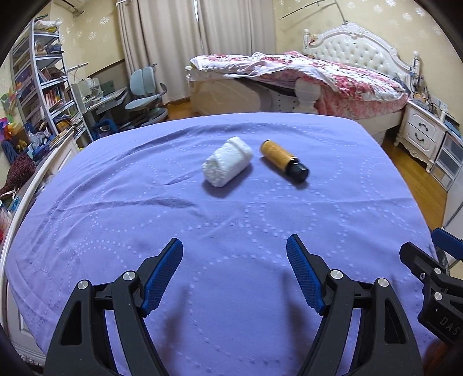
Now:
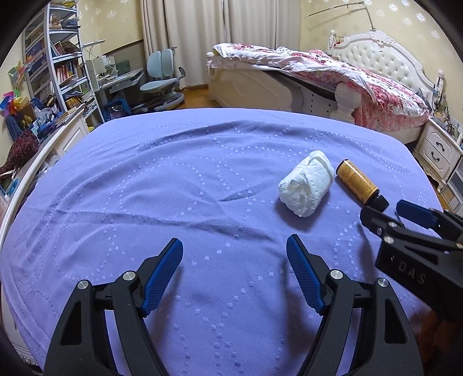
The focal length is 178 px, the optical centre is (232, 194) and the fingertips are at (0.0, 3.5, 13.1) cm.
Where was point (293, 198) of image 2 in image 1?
[209, 173]
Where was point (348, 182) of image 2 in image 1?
[269, 157]
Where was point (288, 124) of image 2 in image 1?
[229, 123]
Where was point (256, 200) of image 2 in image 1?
[190, 181]
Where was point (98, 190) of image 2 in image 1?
[87, 191]
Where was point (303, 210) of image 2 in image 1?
[216, 181]
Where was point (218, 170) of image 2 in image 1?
[168, 165]
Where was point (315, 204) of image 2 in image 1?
[224, 174]
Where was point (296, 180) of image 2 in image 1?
[209, 159]
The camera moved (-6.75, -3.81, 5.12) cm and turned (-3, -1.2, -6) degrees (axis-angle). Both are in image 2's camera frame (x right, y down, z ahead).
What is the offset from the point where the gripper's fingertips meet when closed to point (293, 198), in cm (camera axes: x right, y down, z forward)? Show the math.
In image 1: (209, 173)
Lens distortion: small
With the camera's turn undone = (209, 173) rotated by (3, 1.2, 6) degrees = (215, 161)
Shift in x = 215 − 293 = -78 px
Pixels from centre = 215 − 232 = -17 px
Depth = (focal length × move right − pixels from centre × move ahead) ÷ shift = (178 × (-6.75) − (-17) × 5.12) ÷ (-78) = (-1201.5 − (-87.04)) ÷ (-78) = -1114.46 ÷ (-78) = 14.3 cm
Right of the camera ≈ 5.1 cm
Down from the camera ≈ 0.3 cm
From the fingertips = (right, down, depth) − fingertips = (5.1, 0.3, 14.3) − (0.0, 3.5, 13.1) = (5.1, -3.2, 1.2) cm
Between the fingers? no
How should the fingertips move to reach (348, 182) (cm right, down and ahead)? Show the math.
In image 1: (269, 157)
Lens distortion: too large to triangulate
Estimated depth ≈ 16.0 cm
Right of the camera ≈ 12.3 cm
Down from the camera ≈ -1.3 cm
From the fingertips = (right, down, depth) − fingertips = (12.3, -1.3, 16.0) − (0.0, 3.5, 13.1) = (12.3, -4.8, 2.9) cm
Between the fingers? no
